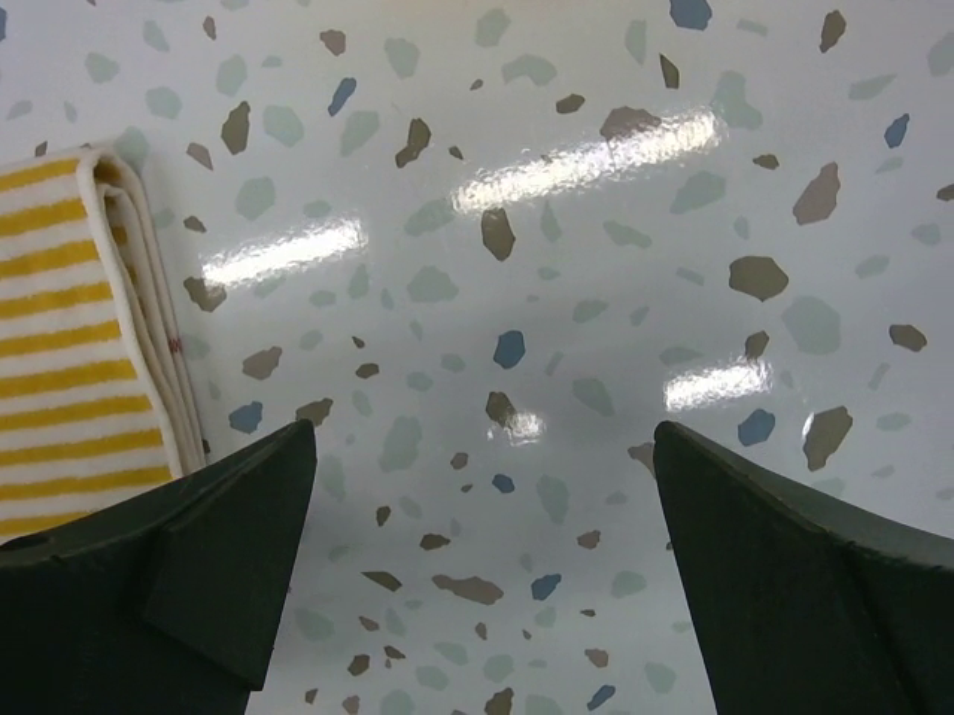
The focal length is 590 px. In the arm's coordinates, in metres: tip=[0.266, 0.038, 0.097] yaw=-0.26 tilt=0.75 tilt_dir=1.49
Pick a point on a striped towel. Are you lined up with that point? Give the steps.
Striped towel: pixel (97, 410)
Going straight down, the gripper lands at: (523, 379)
Gap right in the picture ≈ -0.178 m
Gap up in the picture ≈ -0.014 m
Picture right, in the arm's axes = (cos(yaw), sin(yaw)) = (cos(-0.26), sin(-0.26)) = (0.966, -0.257)
Picture up, in the arm's axes = (-sin(yaw), cos(yaw)) = (0.257, 0.966)
Move = gap right * picture right + gap up * picture up = -0.178 * (0.966, -0.257) + (-0.014) * (0.257, 0.966) = (-0.176, 0.032) m
Goal = tip + move = (0.266, 0.038) + (-0.176, 0.032) = (0.090, 0.070) m
Length of the move = sqrt((-0.176)^2 + 0.032^2) = 0.179 m
Lined up (within 0.02 m)? 0.179 >= 0.02, so no
